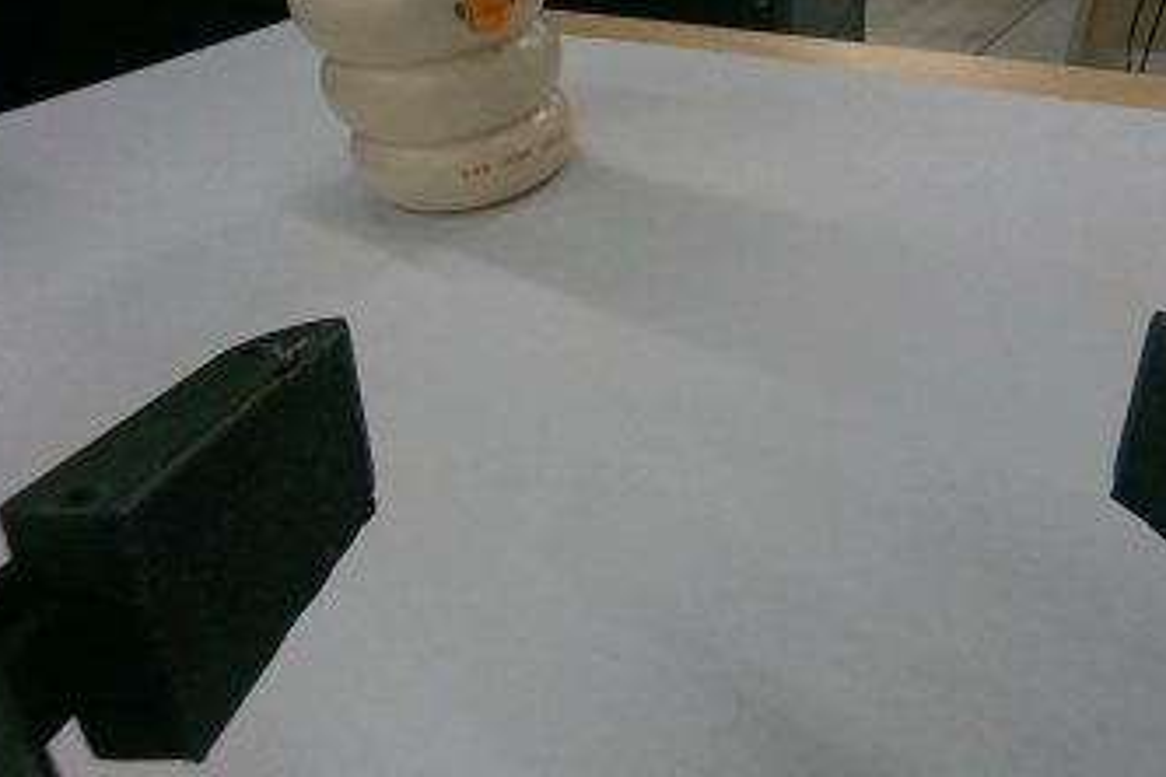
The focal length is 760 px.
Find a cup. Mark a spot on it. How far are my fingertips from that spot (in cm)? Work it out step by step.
Where the fingertips would meet: pixel (749, 401), depth ~ 11.2 cm
Cup: pixel (439, 96), depth ~ 29.8 cm
Forward = object depth - fingertip depth = 29.8 - 11.2 = 18.6 cm
Right of the fingertips ~ -10.7 cm
Down from the fingertips ~ -10.9 cm
Total distance = sqrt(forward**2 + right**2 + down**2) = sqrt(18.6**2 + (-10.7)**2 + (-10.9)**2) = 24.1 cm
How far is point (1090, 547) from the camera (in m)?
0.17
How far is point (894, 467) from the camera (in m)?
0.20
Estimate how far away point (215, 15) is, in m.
1.17
